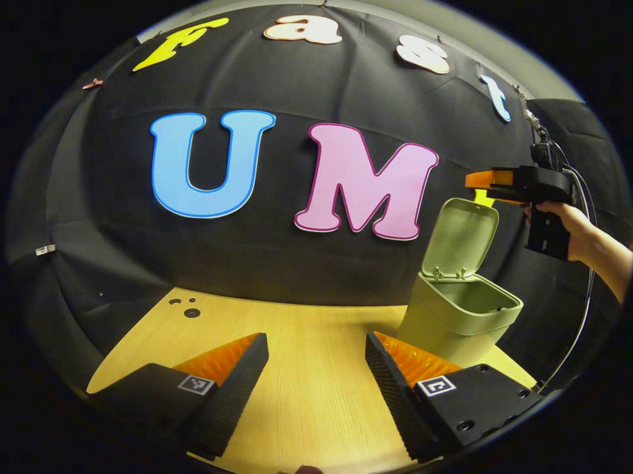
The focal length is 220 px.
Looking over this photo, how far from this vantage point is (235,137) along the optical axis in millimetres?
419

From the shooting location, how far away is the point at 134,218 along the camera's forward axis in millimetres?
452

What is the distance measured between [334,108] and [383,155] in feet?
0.60

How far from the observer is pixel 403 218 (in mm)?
552

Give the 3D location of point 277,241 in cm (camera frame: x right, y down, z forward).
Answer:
(-10.3, 1.3, 54.9)

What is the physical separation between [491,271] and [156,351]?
4.127 feet

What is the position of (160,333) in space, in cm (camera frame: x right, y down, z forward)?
(-43.0, 30.0, 40.3)

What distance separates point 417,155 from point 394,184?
121 mm

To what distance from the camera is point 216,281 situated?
59.6 cm

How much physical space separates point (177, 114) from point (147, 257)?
496 mm

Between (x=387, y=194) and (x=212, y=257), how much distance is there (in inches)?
20.54

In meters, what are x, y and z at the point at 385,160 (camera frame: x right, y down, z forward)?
(0.175, -0.220, 0.484)

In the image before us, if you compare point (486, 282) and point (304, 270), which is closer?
point (486, 282)

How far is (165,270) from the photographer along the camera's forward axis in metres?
0.56

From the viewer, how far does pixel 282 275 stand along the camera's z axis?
1.965 feet

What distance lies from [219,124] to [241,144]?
0.296 ft

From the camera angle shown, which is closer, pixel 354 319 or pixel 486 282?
pixel 486 282

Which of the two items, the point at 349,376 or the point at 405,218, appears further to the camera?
the point at 405,218

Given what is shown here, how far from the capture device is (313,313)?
2.081 ft

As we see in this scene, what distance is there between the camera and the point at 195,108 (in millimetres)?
372

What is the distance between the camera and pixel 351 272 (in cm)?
61.5
